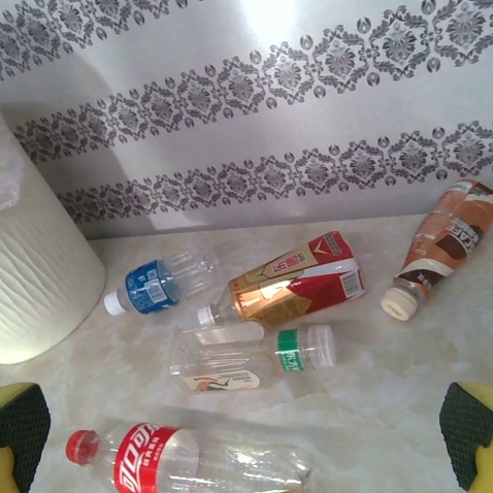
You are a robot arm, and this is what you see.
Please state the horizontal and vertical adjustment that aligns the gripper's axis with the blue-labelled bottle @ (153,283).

left 11.3 cm; down 18.9 cm

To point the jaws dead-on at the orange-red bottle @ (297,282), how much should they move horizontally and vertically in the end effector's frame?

right 5.6 cm; down 13.8 cm

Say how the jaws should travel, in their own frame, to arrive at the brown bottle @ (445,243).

right 19.9 cm; down 9.5 cm; forward 29.1 cm

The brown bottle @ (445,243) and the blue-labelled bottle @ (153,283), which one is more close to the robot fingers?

the brown bottle

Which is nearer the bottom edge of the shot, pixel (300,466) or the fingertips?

pixel (300,466)

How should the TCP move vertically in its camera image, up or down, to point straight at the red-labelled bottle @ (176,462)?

down

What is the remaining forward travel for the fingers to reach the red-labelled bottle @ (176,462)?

15.8 cm

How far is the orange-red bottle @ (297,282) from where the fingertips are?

32.8 cm

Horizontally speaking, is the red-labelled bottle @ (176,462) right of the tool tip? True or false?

false

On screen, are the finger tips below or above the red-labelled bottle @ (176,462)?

above

